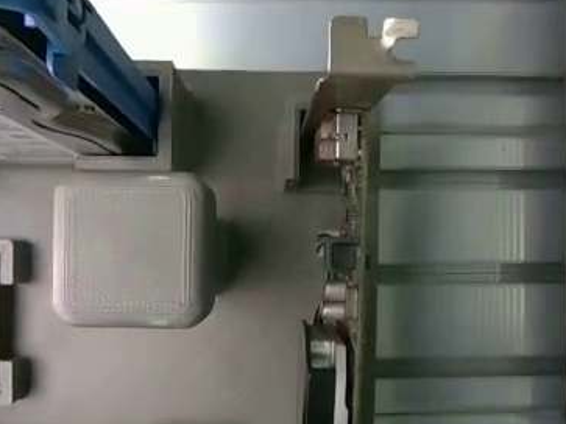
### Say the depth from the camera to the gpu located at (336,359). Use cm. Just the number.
17.6

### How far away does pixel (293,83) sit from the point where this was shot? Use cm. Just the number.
25.9

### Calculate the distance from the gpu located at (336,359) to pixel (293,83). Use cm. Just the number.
12.7

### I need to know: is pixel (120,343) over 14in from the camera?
No

